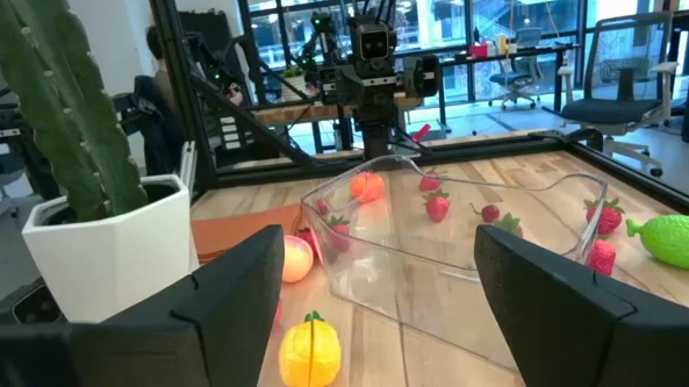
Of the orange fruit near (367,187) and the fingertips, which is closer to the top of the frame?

the orange fruit near (367,187)

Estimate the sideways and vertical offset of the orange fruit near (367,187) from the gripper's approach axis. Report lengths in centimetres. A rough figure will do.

right: 1 cm, down: 13 cm

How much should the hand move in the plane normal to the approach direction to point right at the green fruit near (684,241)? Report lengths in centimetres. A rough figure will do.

right: 30 cm, down: 13 cm

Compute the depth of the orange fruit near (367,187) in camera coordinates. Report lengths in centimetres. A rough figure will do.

51 cm

